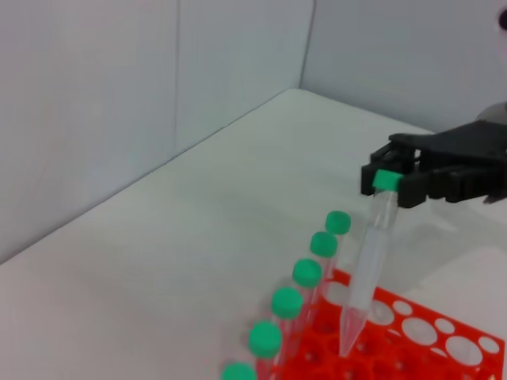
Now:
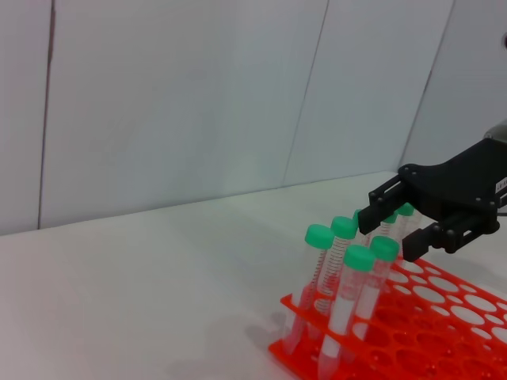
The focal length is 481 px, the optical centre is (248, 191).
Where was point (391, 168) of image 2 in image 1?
[292, 85]
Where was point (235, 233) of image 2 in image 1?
[131, 268]
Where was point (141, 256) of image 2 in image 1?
[12, 364]
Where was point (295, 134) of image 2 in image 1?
[179, 98]
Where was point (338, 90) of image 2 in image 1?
[221, 27]
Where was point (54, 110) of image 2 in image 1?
out of view
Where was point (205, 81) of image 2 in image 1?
[38, 87]
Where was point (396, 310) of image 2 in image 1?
out of view
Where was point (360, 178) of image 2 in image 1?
[263, 111]
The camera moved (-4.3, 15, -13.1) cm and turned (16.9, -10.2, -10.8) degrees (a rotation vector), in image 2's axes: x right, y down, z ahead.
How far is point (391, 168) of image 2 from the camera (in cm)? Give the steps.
Match in image 1: (292, 85)
Lens distortion: small
With the camera's turn undone = (292, 85) rotated by (-16.9, 10.2, 10.8) degrees = (385, 246)
Parallax in y = 246 - 168 = 78 px
Pixels from centre = 246 - 191 = 55 px
Depth = (focal length * move down - pixels from centre * move ahead) / parallax = (481 * 15 - 55 * (-13.1)) / 78 = (7215 - (-720.5)) / 78 = 7935.5 / 78 = 101.7 cm
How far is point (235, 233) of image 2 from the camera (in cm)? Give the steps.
Match in image 1: (131, 268)
Lens distortion: small
With the camera's turn undone = (131, 268) rotated by (-16.9, 10.2, 10.8) degrees = (186, 402)
Parallax in y = 402 - 233 = 169 px
Pixels from centre = 402 - 191 = 211 px
Depth = (focal length * move down - pixels from centre * move ahead) / parallax = (481 * 15 - 211 * (-13.1)) / 169 = (7215 - (-2764.1)) / 169 = 9979.1 / 169 = 59.0 cm
